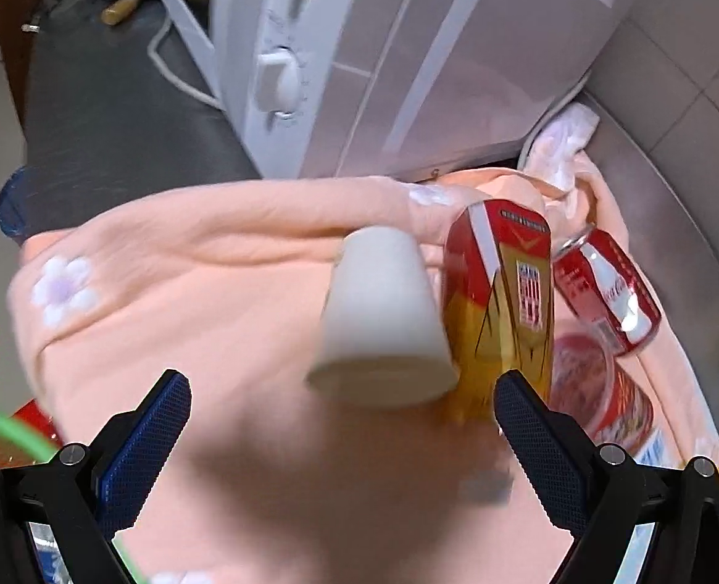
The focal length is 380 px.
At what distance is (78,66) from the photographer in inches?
10.54

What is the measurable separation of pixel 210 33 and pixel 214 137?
0.318ft

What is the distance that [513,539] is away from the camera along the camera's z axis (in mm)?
196

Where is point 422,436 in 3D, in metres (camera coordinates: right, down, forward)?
(0.038, 0.086, 0.212)

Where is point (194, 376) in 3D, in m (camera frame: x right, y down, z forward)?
(-0.087, 0.046, 0.184)

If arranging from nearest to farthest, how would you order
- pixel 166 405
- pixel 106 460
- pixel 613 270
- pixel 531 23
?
pixel 106 460 < pixel 166 405 < pixel 531 23 < pixel 613 270

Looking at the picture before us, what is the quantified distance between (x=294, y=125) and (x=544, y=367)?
18.7 cm

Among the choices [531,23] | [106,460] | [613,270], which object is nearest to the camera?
[106,460]

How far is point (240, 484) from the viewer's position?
16.8 centimetres

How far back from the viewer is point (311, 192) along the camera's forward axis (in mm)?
207

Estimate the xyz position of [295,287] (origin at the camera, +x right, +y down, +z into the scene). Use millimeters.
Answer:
(-38, -2, 228)

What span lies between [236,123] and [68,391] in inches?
8.60

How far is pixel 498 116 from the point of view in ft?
0.87

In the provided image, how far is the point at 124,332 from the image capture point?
0.18 meters

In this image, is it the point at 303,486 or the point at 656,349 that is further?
the point at 656,349

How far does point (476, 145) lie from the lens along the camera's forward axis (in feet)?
0.95

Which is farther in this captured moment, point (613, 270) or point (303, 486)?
point (613, 270)

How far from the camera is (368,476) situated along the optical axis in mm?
191

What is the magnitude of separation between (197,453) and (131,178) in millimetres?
197

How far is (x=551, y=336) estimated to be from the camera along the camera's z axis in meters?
0.19

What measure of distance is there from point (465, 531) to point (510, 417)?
142 mm

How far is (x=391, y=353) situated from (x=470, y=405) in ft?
0.19
